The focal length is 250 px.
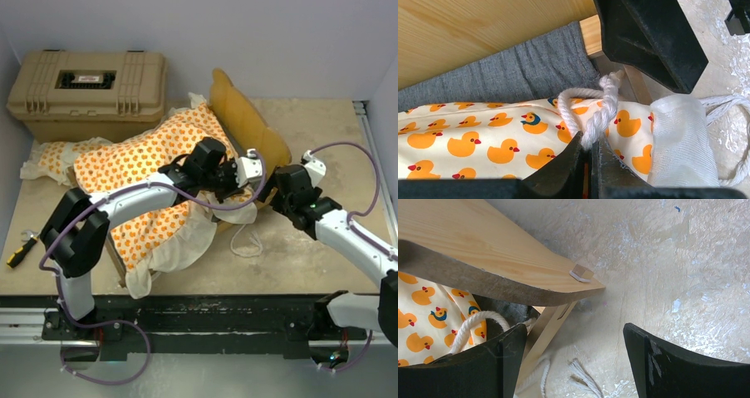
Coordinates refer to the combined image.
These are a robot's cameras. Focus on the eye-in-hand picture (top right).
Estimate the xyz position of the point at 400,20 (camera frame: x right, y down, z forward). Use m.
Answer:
(-0.095, -0.044, 0.148)

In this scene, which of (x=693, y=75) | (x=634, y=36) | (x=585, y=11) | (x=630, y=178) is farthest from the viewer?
(x=585, y=11)

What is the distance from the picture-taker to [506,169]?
164 mm

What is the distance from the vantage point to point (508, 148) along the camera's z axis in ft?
0.545

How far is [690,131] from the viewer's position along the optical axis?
137 millimetres

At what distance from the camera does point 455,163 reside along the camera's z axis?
167 mm

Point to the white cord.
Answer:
(608, 107)

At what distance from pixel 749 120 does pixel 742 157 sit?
0.038 meters

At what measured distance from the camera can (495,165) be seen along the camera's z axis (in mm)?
165

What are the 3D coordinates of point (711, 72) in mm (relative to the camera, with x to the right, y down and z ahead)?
(141, -27, 240)

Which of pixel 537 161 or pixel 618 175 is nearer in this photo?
pixel 618 175

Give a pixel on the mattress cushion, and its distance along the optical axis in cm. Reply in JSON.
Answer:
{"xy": [471, 137], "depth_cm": 17.0}

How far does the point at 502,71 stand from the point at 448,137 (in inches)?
2.48

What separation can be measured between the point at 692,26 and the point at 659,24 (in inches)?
7.82

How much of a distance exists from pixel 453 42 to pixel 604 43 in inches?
4.22

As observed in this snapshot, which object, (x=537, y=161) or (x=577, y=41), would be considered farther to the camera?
(x=577, y=41)

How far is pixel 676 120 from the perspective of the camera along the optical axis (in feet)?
0.457

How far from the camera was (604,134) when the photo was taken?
0.436ft

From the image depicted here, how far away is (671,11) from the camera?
0.085 meters
